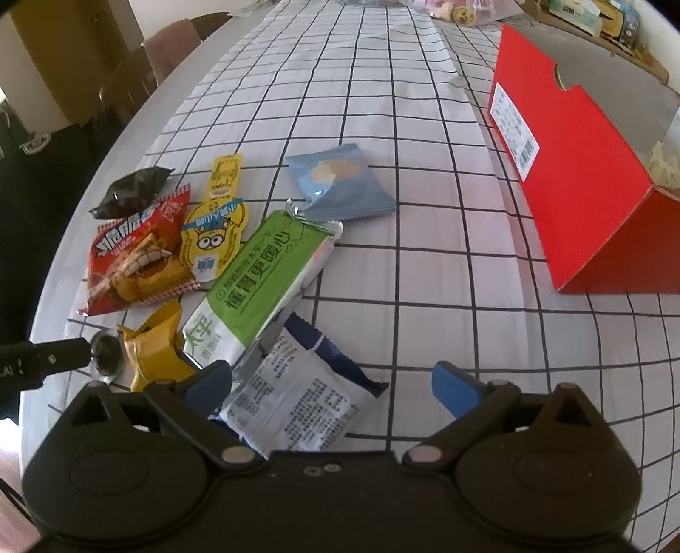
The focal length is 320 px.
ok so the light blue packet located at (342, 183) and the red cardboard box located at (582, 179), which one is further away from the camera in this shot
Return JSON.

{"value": "light blue packet"}

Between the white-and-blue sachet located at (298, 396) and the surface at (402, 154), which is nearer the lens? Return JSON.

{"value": "white-and-blue sachet located at (298, 396)"}

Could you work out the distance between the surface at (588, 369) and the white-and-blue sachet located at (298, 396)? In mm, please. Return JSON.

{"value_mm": 178}

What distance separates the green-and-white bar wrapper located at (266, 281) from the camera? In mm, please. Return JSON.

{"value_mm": 174}

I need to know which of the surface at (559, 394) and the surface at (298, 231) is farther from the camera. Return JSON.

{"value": "surface at (298, 231)"}

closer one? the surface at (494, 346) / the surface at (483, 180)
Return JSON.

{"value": "surface at (494, 346)"}

